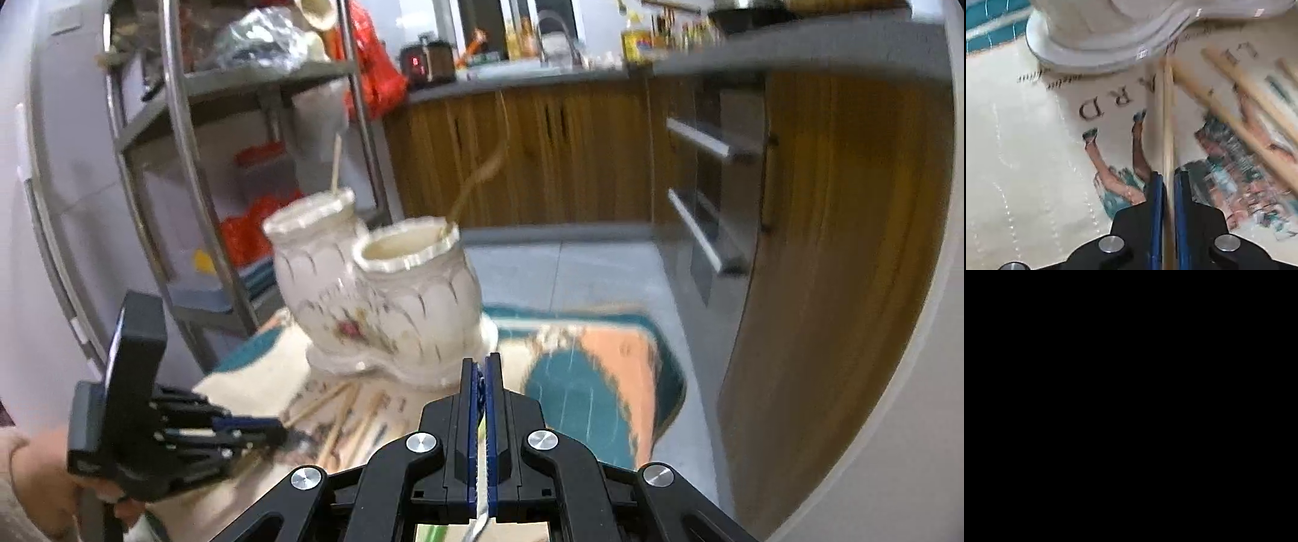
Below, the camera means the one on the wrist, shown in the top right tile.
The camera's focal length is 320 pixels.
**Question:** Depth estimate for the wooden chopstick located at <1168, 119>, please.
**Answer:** About 15.3 cm

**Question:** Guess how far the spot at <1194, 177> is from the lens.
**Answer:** About 13.9 cm

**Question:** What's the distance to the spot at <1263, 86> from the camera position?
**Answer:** About 16.2 cm

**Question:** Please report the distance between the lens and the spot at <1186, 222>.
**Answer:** About 9.3 cm

